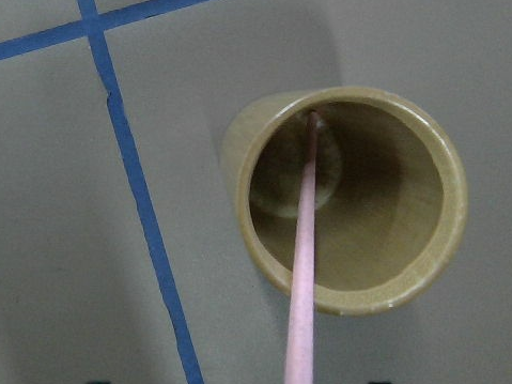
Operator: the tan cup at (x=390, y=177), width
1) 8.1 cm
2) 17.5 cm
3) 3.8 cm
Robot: 1
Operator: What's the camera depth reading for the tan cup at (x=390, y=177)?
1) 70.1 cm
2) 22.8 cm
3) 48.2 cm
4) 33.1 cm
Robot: 2
